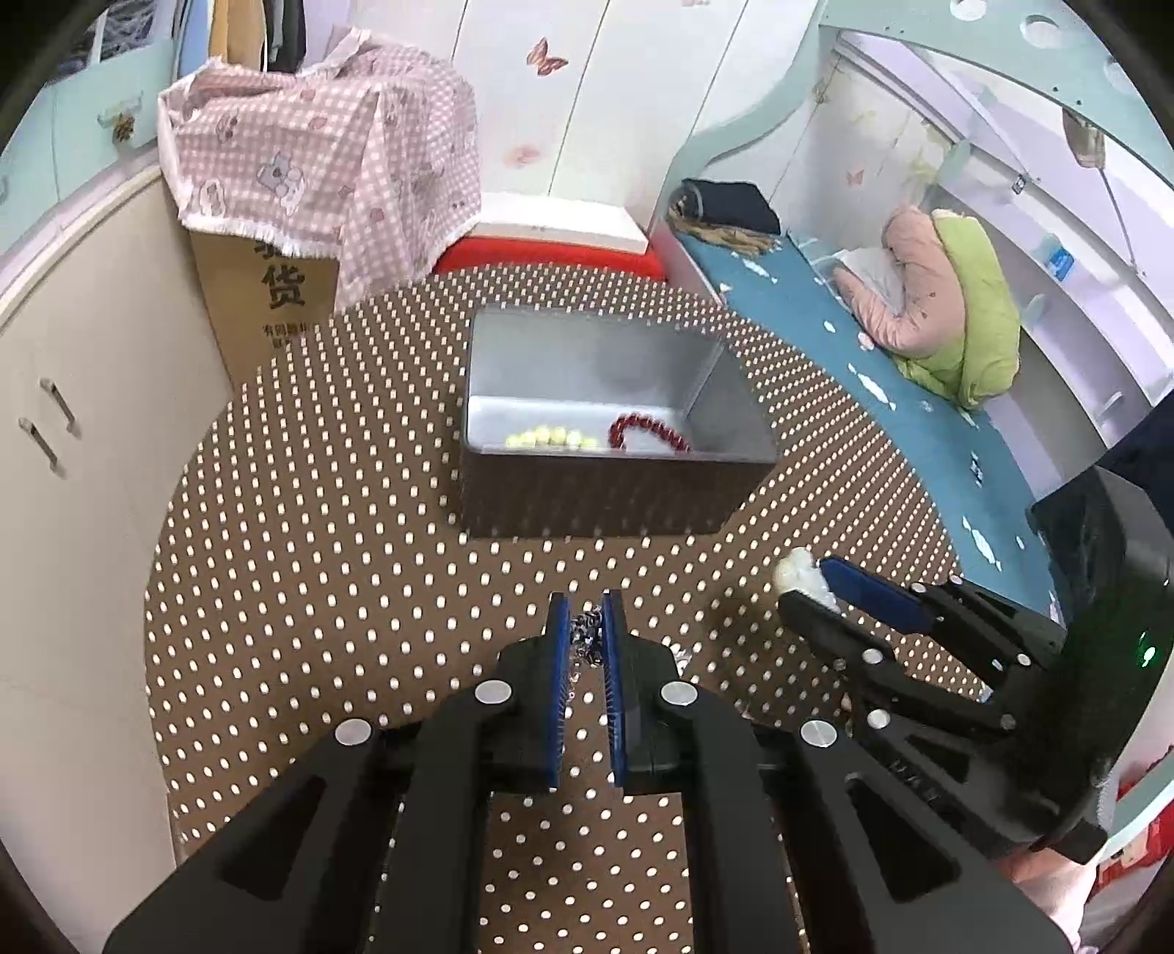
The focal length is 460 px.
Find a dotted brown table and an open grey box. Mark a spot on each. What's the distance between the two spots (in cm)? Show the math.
Dotted brown table: pixel (331, 551), depth ≈ 19.6 cm
Open grey box: pixel (602, 500), depth ≈ 20.7 cm
Difference in the image plane ≈ 13.5 cm
Depth difference = 20.7 − 19.6 = 1.1 cm
Straight-line distance = √(difference in the image plane² + depth difference²) = √(13.5² + 1.1²) = 13.5 cm
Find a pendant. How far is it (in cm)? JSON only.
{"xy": [798, 571], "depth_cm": 18.9}
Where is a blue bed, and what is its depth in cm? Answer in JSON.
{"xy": [844, 353], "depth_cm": 108.5}
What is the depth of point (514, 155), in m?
1.176
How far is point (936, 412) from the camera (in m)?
1.101
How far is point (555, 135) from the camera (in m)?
1.135
